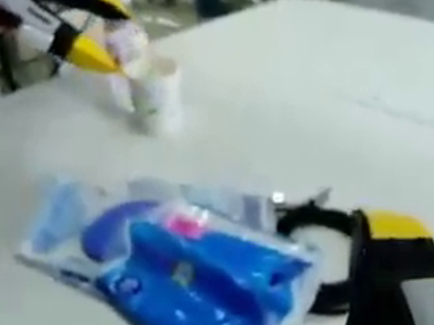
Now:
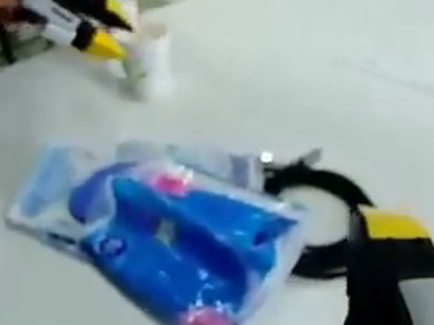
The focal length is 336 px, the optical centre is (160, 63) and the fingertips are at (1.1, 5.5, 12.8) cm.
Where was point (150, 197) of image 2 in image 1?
[167, 240]
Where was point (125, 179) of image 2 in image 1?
[142, 222]
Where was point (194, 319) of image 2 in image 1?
out of view
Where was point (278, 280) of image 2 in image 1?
[295, 321]
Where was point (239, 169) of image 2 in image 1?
[251, 210]
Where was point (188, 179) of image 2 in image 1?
[203, 220]
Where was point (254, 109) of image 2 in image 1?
[264, 147]
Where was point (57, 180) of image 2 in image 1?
[68, 217]
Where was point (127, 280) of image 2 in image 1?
[144, 319]
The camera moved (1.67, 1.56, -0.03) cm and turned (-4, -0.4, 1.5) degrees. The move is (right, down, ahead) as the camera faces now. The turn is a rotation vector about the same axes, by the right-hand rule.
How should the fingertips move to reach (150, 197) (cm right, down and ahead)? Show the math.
Same point in image 1: (167, 240)
Lens distortion: too large to triangulate
Estimated depth ≈ 21.6 cm
Right of the camera ≈ -0.7 cm
Down from the camera ≈ 9.2 cm
Offset = (right, down, depth) - fingertips = (-0.7, 9.2, 21.6) - (1.1, 5.5, 12.8) = (-1.8, 3.7, 8.8) cm
If I closed now, would that point be between the fingertips? no
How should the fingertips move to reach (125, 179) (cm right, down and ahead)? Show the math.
Same point in image 1: (142, 222)
Lens distortion: large, but it has little effect on this depth
Without the rotation = (142, 222) rotated by (4, 0.4, -1.5) degrees = (149, 194)
Parallax in x = 149 - 125 = 24 px
Pixels from centre = 149 - 160 = -11 px
Depth = (focal length · move right - pixels from centre · move ahead) / parallax = (336 · 1.67 - (-11) · (-0.03)) / 24 = (561.12 - 0.33) / 24 = 560.79 / 24 = 23.4 cm
Right of the camera ≈ -2.5 cm
Down from the camera ≈ 8.4 cm
Offset = (right, down, depth) - fingertips = (-2.5, 8.4, 23.4) - (1.1, 5.5, 12.8) = (-3.6, 2.9, 10.6) cm
If I closed now, would that point be between the fingertips? no
